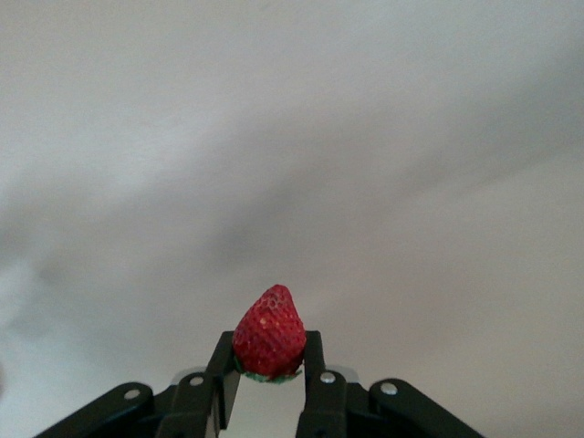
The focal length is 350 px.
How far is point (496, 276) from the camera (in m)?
0.294
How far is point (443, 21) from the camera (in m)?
0.224
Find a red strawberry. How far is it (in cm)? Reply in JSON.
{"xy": [268, 337], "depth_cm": 14.1}
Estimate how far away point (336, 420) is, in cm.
8.9
